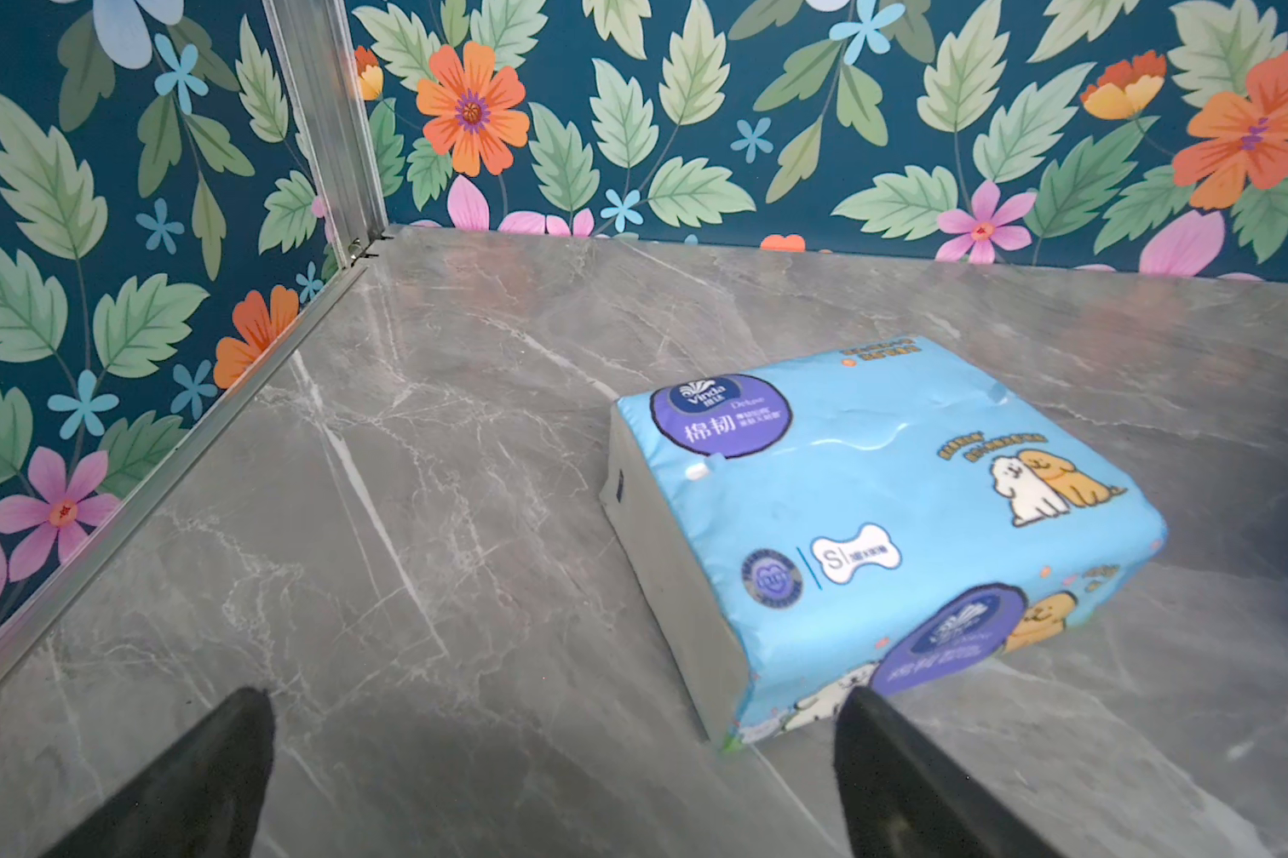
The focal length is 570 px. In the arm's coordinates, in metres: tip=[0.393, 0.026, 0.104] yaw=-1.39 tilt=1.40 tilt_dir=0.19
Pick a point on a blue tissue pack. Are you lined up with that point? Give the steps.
Blue tissue pack: pixel (865, 524)
Where the gripper would land if lowered straight down: below the image
Offset right in the image: about 0.086 m
Offset up in the image: about 0.064 m
Image right, in the arm's axes = (cos(yaw), sin(yaw)) = (cos(-1.39), sin(-1.39)) = (0.180, -0.984)
Image up, in the arm's axes = (-sin(yaw), cos(yaw)) = (0.984, 0.180)
Move = offset right * image right + offset up * image up = 0.086 * (0.180, -0.984) + 0.064 * (0.984, 0.180) = (0.078, -0.073) m
Goal = tip + move = (0.393, 0.026) + (0.078, -0.073) = (0.471, -0.047) m
Distance to move = sqrt(0.078^2 + (-0.073)^2) = 0.107 m
Lined up (within 0.02 m)? 0.107 >= 0.02, so no
